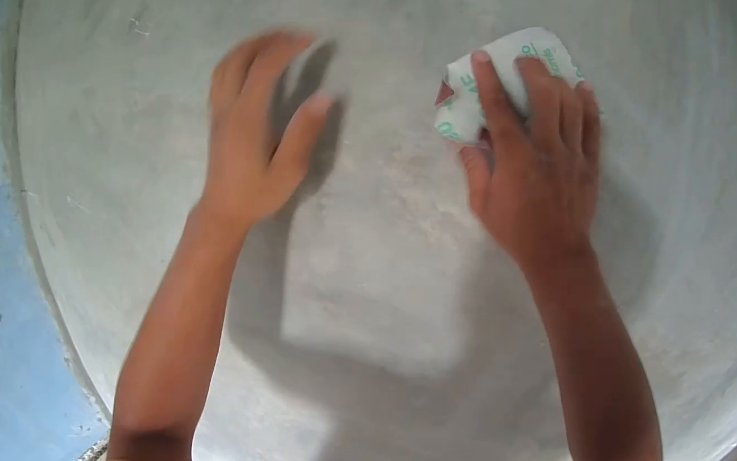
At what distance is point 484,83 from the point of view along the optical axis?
226 millimetres

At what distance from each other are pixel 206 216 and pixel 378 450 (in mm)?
491

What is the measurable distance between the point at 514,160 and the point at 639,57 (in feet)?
0.54

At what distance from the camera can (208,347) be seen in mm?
280

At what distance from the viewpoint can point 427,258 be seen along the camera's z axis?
12.79 inches

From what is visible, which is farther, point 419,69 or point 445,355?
point 445,355

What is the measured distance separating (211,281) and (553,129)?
28.3 cm

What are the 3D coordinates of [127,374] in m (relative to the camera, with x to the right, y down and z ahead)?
(-0.221, 0.132, 0.238)

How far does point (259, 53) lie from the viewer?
0.702 feet

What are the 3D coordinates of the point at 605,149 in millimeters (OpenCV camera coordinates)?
(202, -69, 236)

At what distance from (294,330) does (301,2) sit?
36.8 cm

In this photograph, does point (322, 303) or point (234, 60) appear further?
point (322, 303)

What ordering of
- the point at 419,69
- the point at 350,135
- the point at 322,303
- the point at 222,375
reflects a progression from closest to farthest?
the point at 419,69, the point at 350,135, the point at 322,303, the point at 222,375

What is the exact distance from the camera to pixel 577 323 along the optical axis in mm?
212

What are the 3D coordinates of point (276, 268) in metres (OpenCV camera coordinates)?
(-0.104, 0.043, 0.380)

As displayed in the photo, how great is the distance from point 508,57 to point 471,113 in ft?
0.18

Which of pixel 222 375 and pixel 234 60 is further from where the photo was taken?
pixel 222 375

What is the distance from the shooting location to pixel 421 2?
0.23m

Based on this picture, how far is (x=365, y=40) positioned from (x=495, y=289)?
259mm

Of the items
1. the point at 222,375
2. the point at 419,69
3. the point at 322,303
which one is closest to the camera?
the point at 419,69

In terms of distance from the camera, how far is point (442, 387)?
39.6cm

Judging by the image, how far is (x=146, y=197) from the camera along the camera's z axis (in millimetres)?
386

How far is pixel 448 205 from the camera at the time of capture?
0.30 m
